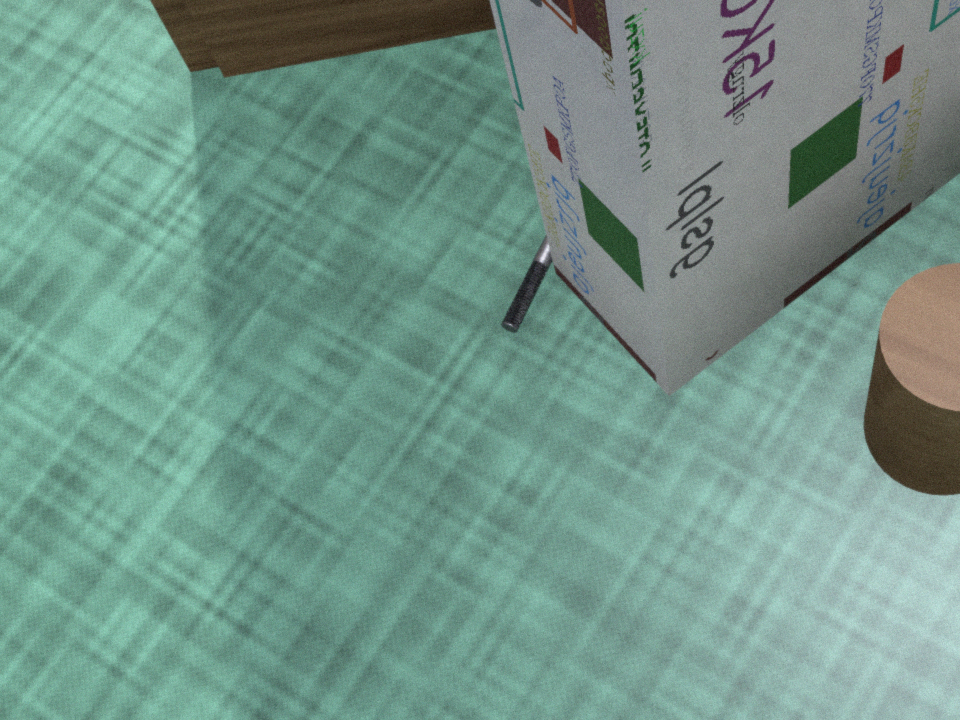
The surface at (880, 162) is less than 50 cm from camera, true?
yes
Which is the closer of the two, the surface at (761, 158) or the surface at (257, 563)?
the surface at (761, 158)
Depth reading at the surface at (936, 97)?
28.6 cm
How far does the camera sit from the surface at (708, 329)?
29.9 cm
How far is the surface at (861, 23) from where the picture was taken?
24.5 cm
How far is the surface at (257, 563) to the surface at (880, 162)?
14.9 cm
Guess how far the surface at (250, 629) is from the lens.
30.6 cm
